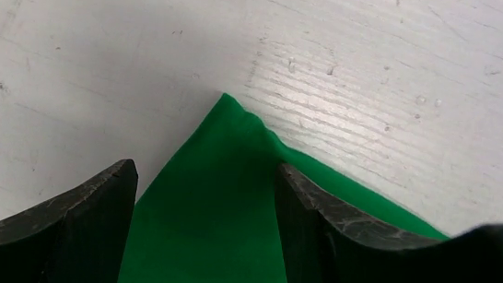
Prompt: the depth at the green cloth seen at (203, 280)?
[1] 167 mm [2] 359 mm [3] 114 mm [4] 245 mm
Response: [1]

